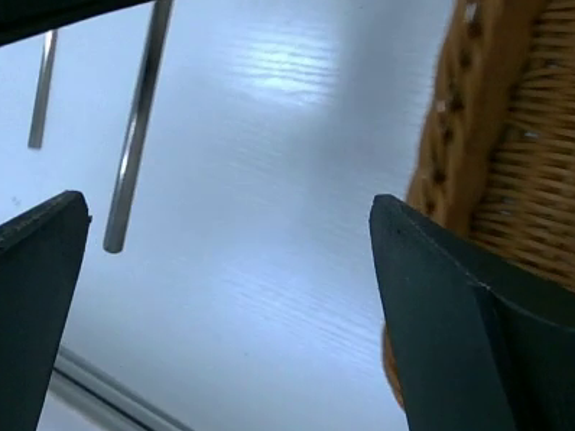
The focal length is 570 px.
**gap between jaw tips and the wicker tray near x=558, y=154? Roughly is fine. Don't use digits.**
Seven inches

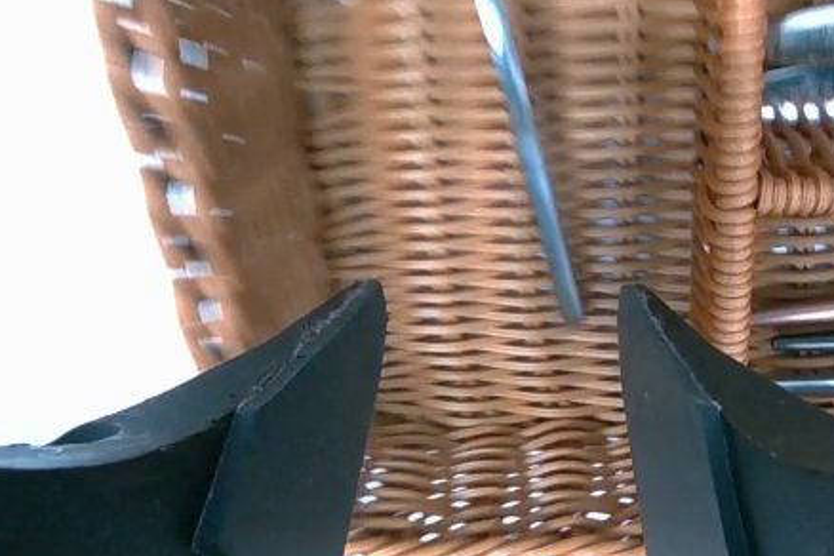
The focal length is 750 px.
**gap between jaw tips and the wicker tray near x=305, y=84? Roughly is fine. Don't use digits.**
Four inches

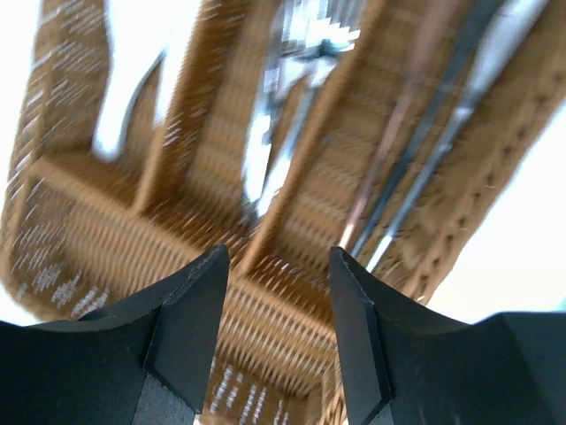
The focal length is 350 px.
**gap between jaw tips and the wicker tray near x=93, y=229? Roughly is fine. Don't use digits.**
Nine inches

